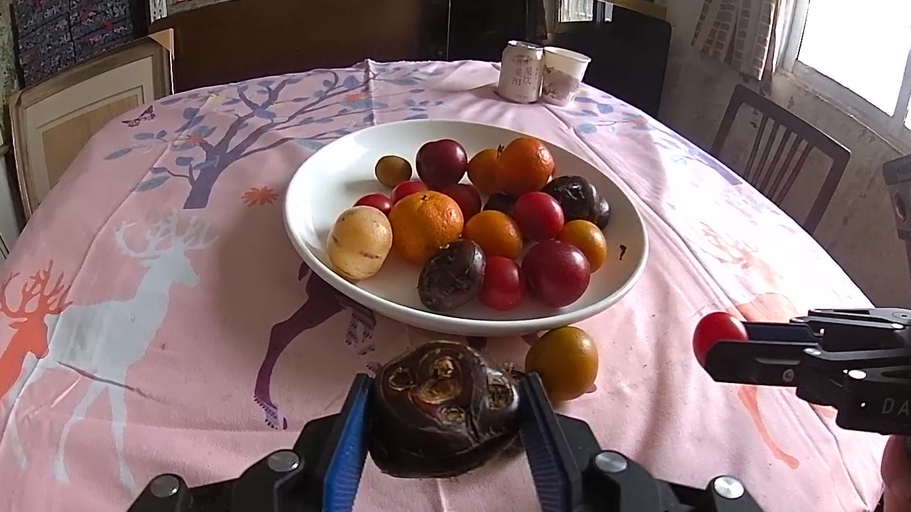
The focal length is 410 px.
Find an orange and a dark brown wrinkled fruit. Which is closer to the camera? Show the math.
Orange: pixel (489, 229), depth ≈ 23.9 cm
Dark brown wrinkled fruit: pixel (445, 411), depth ≈ 10.1 cm
Depths: 10.1 < 23.9
Closer to the camera: dark brown wrinkled fruit
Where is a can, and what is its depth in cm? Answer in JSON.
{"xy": [522, 59], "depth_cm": 52.4}
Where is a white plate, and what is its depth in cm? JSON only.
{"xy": [335, 176], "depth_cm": 30.6}
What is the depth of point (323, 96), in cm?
52.6
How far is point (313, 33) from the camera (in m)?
1.019
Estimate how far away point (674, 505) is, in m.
0.066
